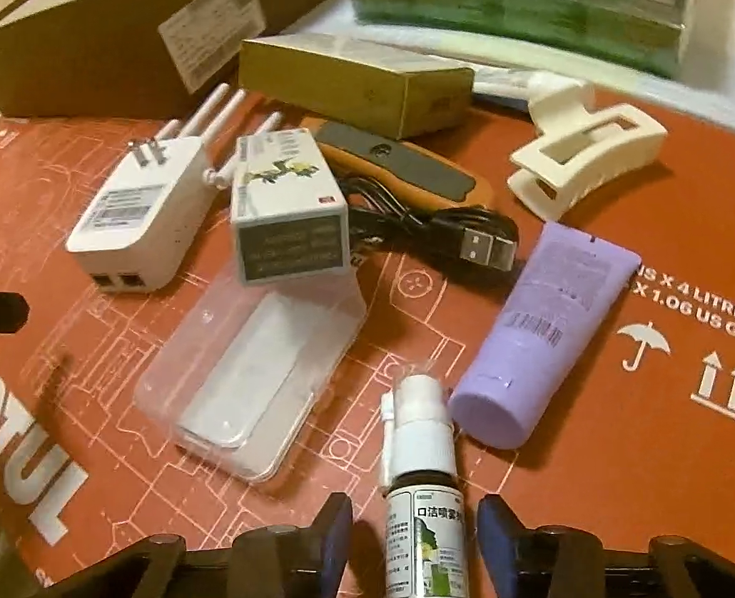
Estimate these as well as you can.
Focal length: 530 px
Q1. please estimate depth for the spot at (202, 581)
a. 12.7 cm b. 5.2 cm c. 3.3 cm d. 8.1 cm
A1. d

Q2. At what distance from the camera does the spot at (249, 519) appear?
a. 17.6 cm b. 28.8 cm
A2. a

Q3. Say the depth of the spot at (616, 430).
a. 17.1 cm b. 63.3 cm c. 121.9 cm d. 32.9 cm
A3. a

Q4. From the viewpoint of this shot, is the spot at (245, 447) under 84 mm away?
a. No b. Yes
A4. a

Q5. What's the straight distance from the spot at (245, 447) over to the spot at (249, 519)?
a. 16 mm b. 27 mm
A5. b

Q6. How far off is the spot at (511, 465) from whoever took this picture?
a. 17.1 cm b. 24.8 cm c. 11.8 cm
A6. a

